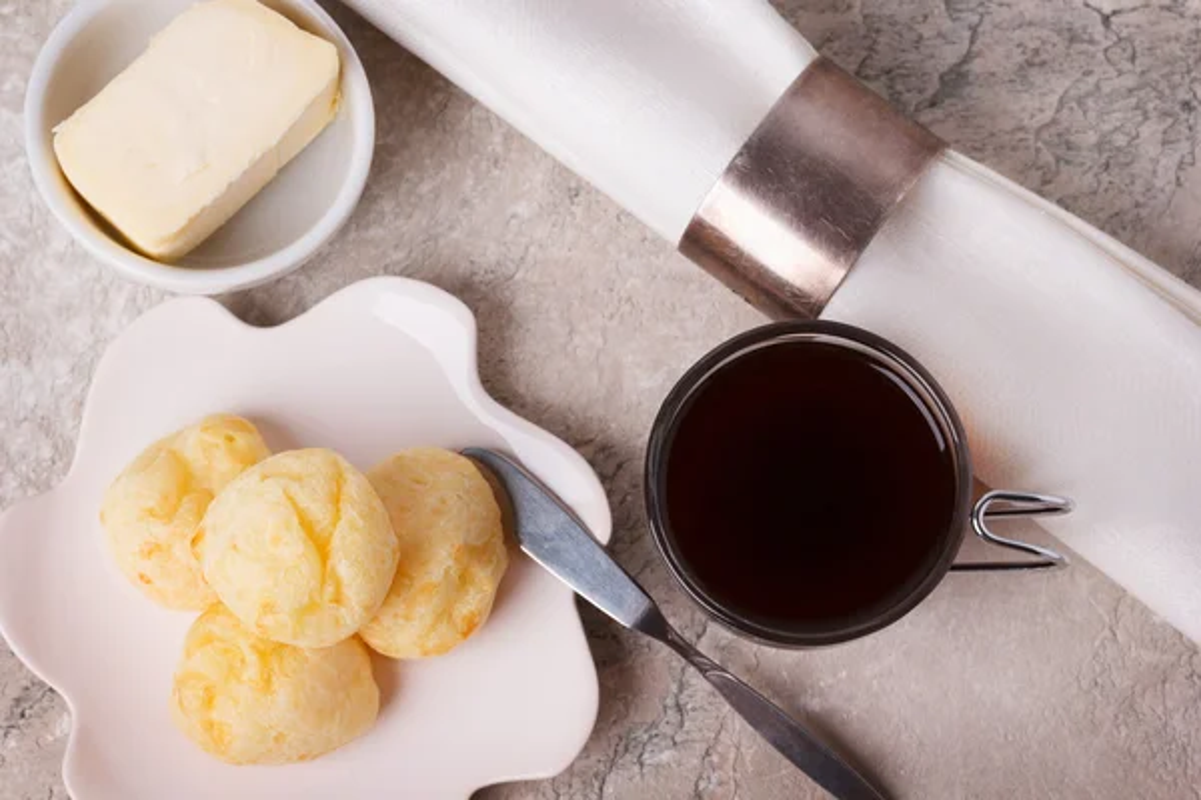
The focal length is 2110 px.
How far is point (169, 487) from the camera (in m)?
0.467
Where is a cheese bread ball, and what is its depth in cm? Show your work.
Location: (437, 553)
Edge pixels: (429, 655), (445, 451)
Span in pixels = √((445 − 429)² + (655 − 451)²) = 205 px
Actual span ≈ 4.5 cm
Distance = focal length × actual span / span in pixels = 2110 × 4.5 / 205 = 46.3 cm
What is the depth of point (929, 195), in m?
0.457
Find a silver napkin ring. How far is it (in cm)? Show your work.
Location: (807, 193)
Edge pixels: (731, 287), (883, 101)
Span in pixels = √((883 − 731)² + (287 − 101)²) = 240 px
Actual span ≈ 5.2 cm
Distance = focal length × actual span / span in pixels = 2110 × 5.2 / 240 = 45.7 cm
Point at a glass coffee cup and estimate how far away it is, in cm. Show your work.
Location: (819, 485)
Edge pixels: (647, 449), (1063, 561)
Span in pixels = √((1063 − 647)² + (561 − 449)²) = 431 px
Actual span ≈ 9.0 cm
Distance = focal length × actual span / span in pixels = 2110 × 9.0 / 431 = 44.1 cm
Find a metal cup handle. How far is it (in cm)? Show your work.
Location: (1015, 511)
Edge pixels: (951, 565), (1071, 509)
Span in pixels = √((1071 − 951)² + (565 − 509)²) = 132 px
Actual span ≈ 2.9 cm
Distance = focal length × actual span / span in pixels = 2110 × 2.9 / 132 = 46.4 cm
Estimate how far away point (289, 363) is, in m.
0.495
